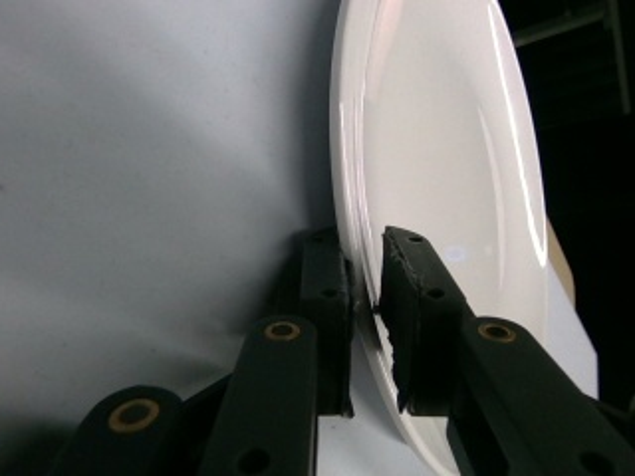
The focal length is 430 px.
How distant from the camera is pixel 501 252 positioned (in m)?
0.225

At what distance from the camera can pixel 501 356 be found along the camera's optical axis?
6.0 cm

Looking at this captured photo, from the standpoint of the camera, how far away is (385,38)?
0.127 m

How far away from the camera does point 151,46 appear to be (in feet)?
0.267

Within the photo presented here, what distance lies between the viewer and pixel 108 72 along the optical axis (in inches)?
2.93

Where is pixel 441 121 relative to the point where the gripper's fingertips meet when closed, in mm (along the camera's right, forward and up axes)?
(38, 58, 54)

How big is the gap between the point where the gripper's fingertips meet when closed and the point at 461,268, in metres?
0.087

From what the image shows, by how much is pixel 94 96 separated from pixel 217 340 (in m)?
0.051

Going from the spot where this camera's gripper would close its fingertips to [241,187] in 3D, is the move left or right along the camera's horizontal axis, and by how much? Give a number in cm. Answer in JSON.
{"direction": "left", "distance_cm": 2.9}

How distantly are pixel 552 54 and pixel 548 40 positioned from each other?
50mm

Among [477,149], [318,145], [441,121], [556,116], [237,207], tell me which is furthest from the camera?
[556,116]

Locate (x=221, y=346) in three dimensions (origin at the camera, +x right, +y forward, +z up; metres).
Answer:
(-0.020, 0.090, -0.022)

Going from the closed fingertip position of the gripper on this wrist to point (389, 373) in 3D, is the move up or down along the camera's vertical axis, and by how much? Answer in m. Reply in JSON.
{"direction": "down", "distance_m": 0.022}

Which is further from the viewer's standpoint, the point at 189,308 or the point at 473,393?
the point at 189,308

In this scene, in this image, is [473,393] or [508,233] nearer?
[473,393]

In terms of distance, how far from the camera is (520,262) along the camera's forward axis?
232 millimetres

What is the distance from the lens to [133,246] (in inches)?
3.01

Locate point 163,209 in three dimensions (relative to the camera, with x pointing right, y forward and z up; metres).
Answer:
(-0.029, 0.081, 0.005)

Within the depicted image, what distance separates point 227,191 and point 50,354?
0.044 meters

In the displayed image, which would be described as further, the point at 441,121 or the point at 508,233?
the point at 508,233

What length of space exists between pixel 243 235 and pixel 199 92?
31 millimetres

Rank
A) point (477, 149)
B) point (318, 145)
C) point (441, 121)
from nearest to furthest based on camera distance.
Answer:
point (318, 145)
point (441, 121)
point (477, 149)

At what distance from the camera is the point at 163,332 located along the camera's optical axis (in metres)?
0.080

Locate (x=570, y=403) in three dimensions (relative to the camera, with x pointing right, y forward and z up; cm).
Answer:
(3.1, 5.2, -2.0)

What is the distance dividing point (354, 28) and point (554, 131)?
4.992 feet

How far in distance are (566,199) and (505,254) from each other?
135.0cm

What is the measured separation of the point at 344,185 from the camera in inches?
3.49
